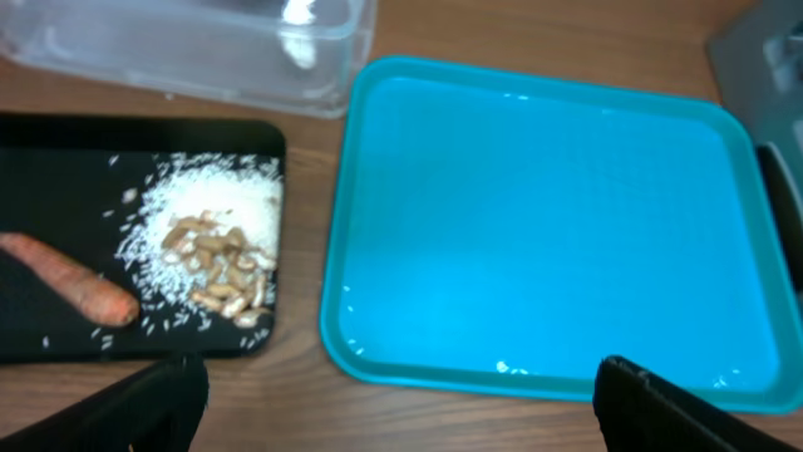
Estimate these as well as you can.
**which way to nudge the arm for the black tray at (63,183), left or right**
Left, judging by the image.

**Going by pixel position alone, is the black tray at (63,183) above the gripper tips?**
Yes.

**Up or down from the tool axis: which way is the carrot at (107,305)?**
In the end effector's frame, pointing straight at the carrot at (107,305) requires the gripper to move down.

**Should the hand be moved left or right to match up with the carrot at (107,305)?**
Left, judging by the image.

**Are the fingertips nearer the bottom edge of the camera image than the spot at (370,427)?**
No.

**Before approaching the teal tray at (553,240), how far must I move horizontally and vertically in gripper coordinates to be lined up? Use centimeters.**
The in-plane displacement from the gripper axis to the teal tray at (553,240) amounts to 13.6 centimeters to the right and 10.1 centimeters down.

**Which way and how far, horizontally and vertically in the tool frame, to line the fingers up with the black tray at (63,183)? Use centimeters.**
It's 28.0 centimeters to the left and 4.2 centimeters down in the gripper's frame.

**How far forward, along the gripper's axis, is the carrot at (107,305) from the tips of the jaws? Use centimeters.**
About 15.9 centimeters.

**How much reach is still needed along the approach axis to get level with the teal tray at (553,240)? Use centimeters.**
25.5 centimeters or so.

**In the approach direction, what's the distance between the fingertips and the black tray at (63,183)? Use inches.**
Still 9.5 inches.

